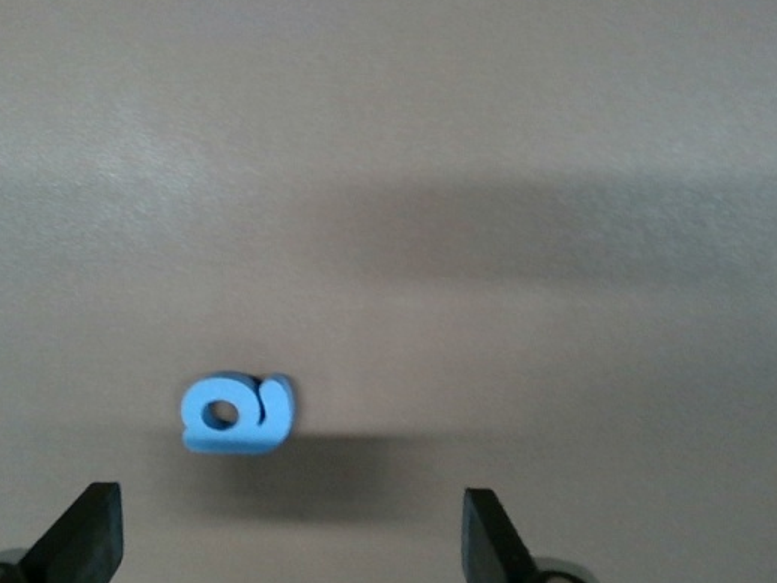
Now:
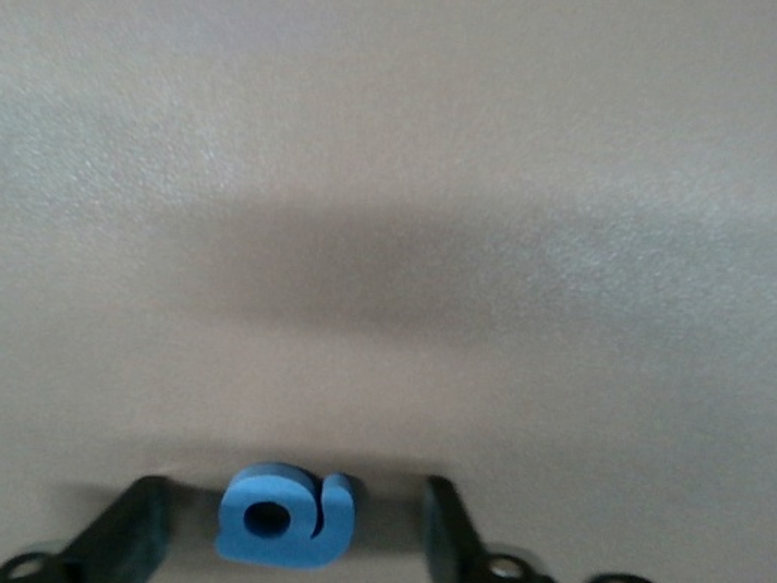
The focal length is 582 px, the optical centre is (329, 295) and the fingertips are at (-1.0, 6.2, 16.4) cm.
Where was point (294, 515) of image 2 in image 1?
[241, 410]
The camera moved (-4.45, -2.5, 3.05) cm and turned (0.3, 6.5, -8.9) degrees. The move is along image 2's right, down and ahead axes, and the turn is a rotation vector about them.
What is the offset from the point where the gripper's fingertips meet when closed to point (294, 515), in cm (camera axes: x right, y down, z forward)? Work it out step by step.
Same point in image 1: (241, 410)
Lens distortion: small
Without the rotation = (241, 410) rotated by (-0.3, -6.5, 8.9) degrees = (154, 396)
Disparity in x = 154 - 294 = -140 px
Pixels from centre = 154 - 329 = -175 px
Depth = (focal length * move right - pixels from centre * move ahead) / disparity = (582 * (-4.45) - (-175) * 3.05) / (-140) = (-2589.9 - (-533.75)) / (-140) = -2056.15 / (-140) = 14.7 cm
Right of the camera = (x - centre x) * depth / focal length = (294 - 329) * 14.7 / 582 = -0.9 cm
Down from the camera = (y - centre y) * depth / focal length = (515 - 295) * 14.7 / 582 = 5.6 cm
From the fingertips = (right, down, depth) - fingertips = (-0.9, 5.6, 14.7) - (-1.0, 6.2, 16.4) = (0.1, -0.6, -1.7) cm
Between the fingers? yes
